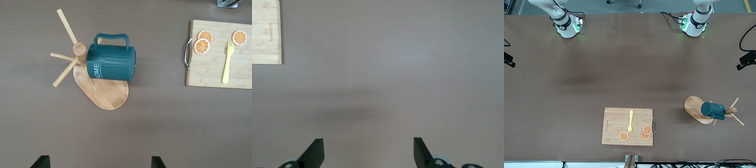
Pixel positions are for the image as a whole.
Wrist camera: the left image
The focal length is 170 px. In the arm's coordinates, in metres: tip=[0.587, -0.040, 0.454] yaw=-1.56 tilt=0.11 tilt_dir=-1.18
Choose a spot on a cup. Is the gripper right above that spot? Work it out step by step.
Cup: at (112, 63)
Going straight down, the gripper lands at: (95, 113)
Offset right in the picture ≈ 0.035 m
Offset up in the picture ≈ 0.131 m
Picture right, in the arm's axes = (cos(yaw), sin(yaw)) = (cos(-1.56), sin(-1.56)) = (0.011, -1.000)
Picture up, in the arm's axes = (-sin(yaw), cos(yaw)) = (1.000, 0.011)
Move = offset right × picture right + offset up × picture up = 0.035 × (0.011, -1.000) + 0.131 × (1.000, 0.011) = (0.131, -0.034) m
New position = tip + move = (0.587, -0.040) + (0.131, -0.034) = (0.718, -0.074) m
Length of the move = √(0.131² + (-0.034)²) = 0.135 m
Lined up (within 0.02 m)? 0.135 ≥ 0.02, so no
